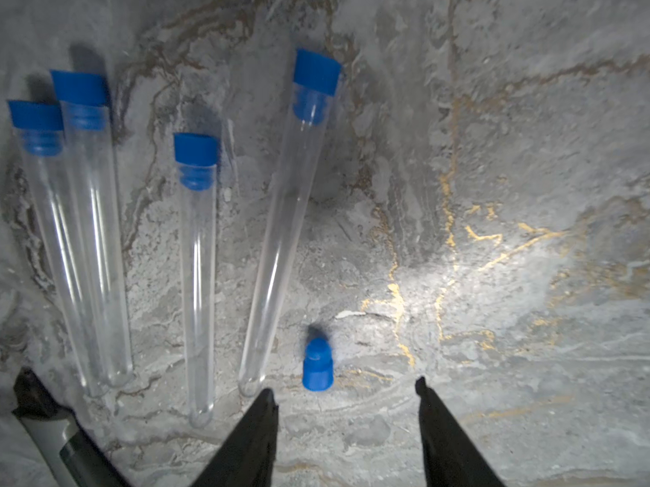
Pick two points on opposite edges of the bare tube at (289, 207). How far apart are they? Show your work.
True size ≈ 16.9 cm
Edges: (251, 396), (320, 55)
Size in the image = √((320 - 251)² + (396 - 55)²) = 348 px
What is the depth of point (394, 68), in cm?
10.8
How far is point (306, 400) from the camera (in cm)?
16.6
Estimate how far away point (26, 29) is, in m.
0.12
